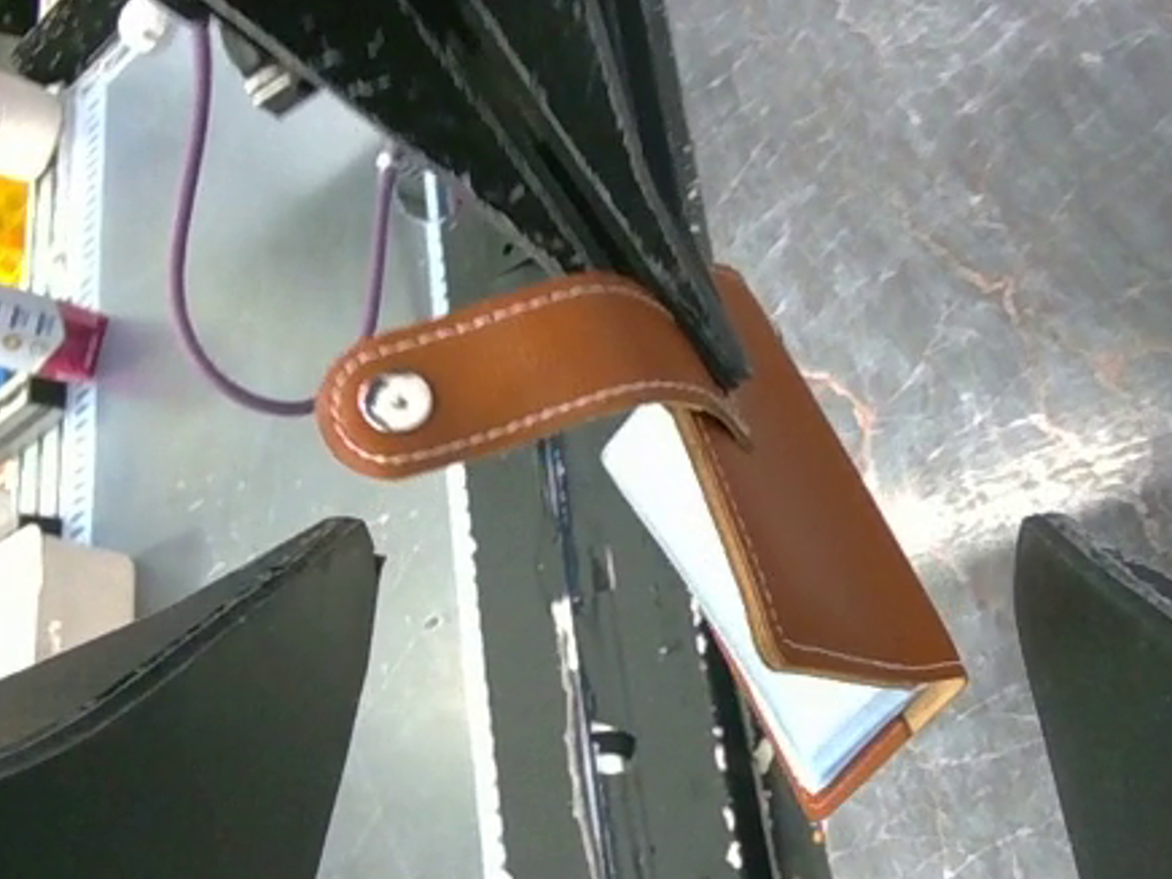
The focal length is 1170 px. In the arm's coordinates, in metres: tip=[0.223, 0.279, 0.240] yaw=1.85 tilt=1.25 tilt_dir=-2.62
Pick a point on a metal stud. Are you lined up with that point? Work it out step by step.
Metal stud: at (396, 393)
Where the gripper would land if it went straight down: (786, 560)
Gap right in the picture ≈ -0.037 m
Gap up in the picture ≈ 0.022 m
Picture right, in the arm's axes = (cos(yaw), sin(yaw)) = (cos(1.85), sin(1.85)) = (-0.276, 0.961)
Picture up, in the arm's axes = (-sin(yaw), cos(yaw)) = (-0.961, -0.276)
Move = gap right · picture right + gap up · picture up = -0.037 · (-0.276, 0.961) + 0.022 · (-0.961, -0.276) = (-0.011, -0.042) m
New position = tip + move = (0.223, 0.279) + (-0.011, -0.042) = (0.212, 0.237) m
Length of the move = √((-0.011)² + (-0.042)²) = 0.043 m
Lined up (within 0.02 m)? 0.043 ≥ 0.02, so no
